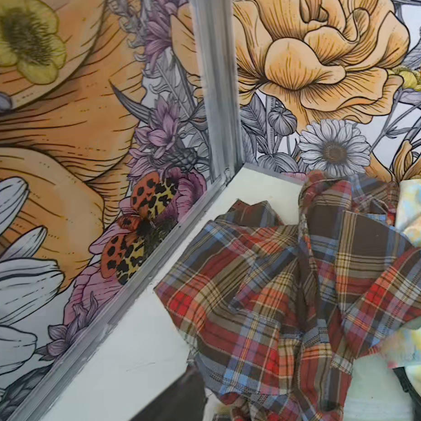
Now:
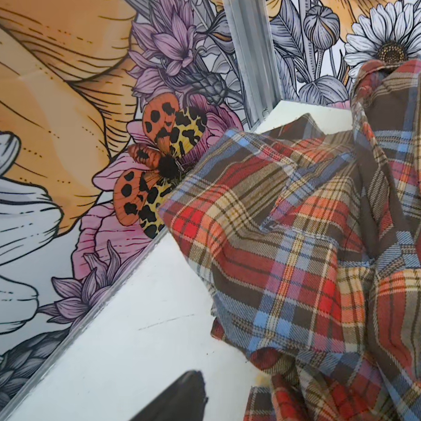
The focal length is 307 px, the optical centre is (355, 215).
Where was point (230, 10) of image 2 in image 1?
[208, 99]
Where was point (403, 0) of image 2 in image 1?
[345, 120]
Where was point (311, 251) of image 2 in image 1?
[263, 329]
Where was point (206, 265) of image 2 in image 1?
[191, 334]
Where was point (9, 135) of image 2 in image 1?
[41, 228]
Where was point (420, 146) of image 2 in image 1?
[339, 259]
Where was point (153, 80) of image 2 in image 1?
[143, 165]
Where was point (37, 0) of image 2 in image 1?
[75, 132]
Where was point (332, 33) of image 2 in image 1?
[290, 126]
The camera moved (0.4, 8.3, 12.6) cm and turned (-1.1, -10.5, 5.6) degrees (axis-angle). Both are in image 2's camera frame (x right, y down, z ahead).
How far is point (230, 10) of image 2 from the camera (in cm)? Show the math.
In image 1: (208, 99)
Lens distortion: small, but non-square pixels can throw off triangulation
Depth ≈ 38.6 cm
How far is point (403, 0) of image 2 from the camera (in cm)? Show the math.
In image 1: (345, 120)
Lens distortion: small, but non-square pixels can throw off triangulation
Depth ≈ 36.4 cm
